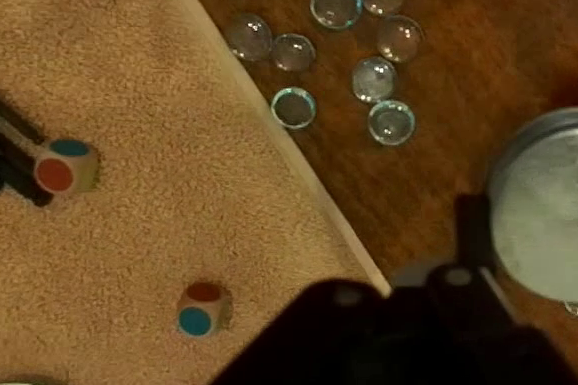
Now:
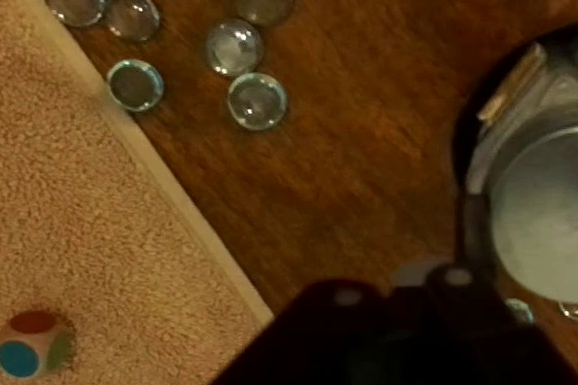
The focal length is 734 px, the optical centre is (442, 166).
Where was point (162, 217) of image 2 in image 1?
[307, 211]
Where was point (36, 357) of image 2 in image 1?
[209, 320]
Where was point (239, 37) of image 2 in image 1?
[378, 71]
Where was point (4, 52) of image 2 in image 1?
[190, 80]
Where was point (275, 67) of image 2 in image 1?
[406, 95]
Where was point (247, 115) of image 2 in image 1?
[384, 134]
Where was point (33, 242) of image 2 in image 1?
[203, 228]
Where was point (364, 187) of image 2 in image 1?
[471, 190]
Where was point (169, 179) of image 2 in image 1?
[315, 181]
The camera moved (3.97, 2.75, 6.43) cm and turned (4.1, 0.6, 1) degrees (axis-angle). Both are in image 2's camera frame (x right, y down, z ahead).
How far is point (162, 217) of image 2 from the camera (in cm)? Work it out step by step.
Same point in image 1: (307, 211)
Lens distortion: small
With the camera's turn undone = (307, 211) rotated by (-4.1, -0.6, -1) degrees = (299, 267)
Shift in x = 299 - 162 = 137 px
Pixels from centre = 299 - 442 = -143 px
Depth = (focal length * move right - pixels from centre * move ahead) / shift = (734 * 3.97 - (-143) * 6.43) / 137 = (2913.98 - (-919.49)) / 137 = 3833.47 / 137 = 28.0 cm
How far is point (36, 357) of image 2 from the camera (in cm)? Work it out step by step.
Same point in image 1: (209, 320)
Lens distortion: small
With the camera's turn undone = (209, 320) rotated by (-4.1, -0.6, -1) degrees = (199, 381)
Shift in x = 199 - 36 = 163 px
Pixels from centre = 199 - 442 = -243 px
Depth = (focal length * move right - pixels from centre * move ahead) / shift = (734 * 3.97 - (-243) * 6.43) / 163 = (2913.98 - (-1562.49)) / 163 = 4476.47 / 163 = 27.5 cm
